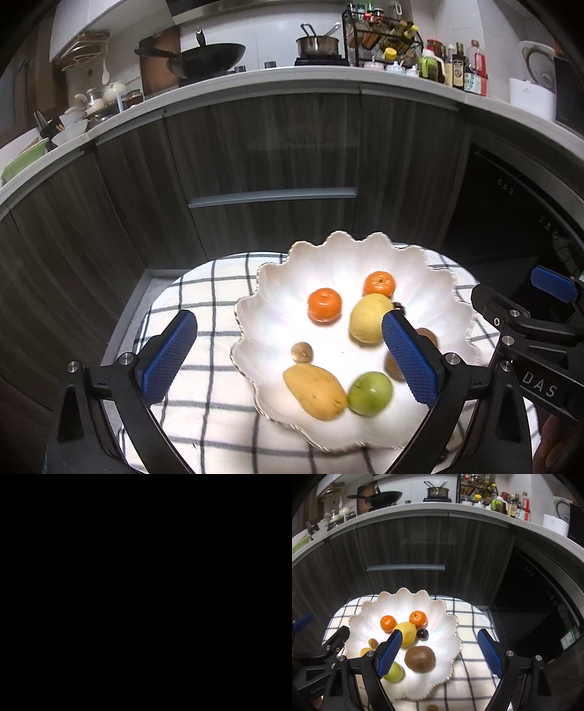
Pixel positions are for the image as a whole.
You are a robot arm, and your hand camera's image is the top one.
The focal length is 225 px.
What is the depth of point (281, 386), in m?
0.210
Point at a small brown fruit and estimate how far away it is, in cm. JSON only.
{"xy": [301, 352], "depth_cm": 23.4}
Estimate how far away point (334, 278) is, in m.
0.326
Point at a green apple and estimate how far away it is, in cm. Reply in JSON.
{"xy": [370, 392], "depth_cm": 17.2}
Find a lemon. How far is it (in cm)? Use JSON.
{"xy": [368, 318], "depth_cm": 23.0}
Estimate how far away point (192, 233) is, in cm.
82.9
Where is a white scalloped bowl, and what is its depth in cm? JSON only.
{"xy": [277, 324], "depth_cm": 27.5}
